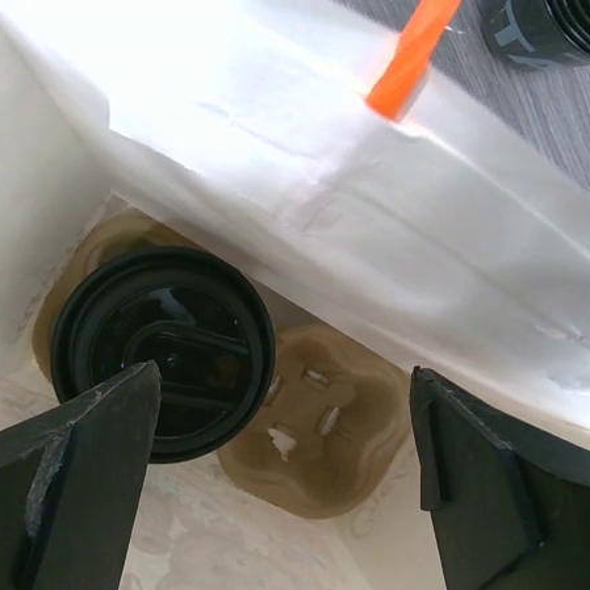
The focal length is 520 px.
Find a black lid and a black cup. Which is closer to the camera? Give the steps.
Black lid: at (174, 308), depth ≈ 20.1 cm
Black cup: at (539, 33), depth ≈ 22.9 cm
Comparison: 20.1 < 22.9
Answer: black lid
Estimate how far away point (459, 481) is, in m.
0.10
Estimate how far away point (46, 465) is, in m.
0.08
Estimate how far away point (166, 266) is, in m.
0.20
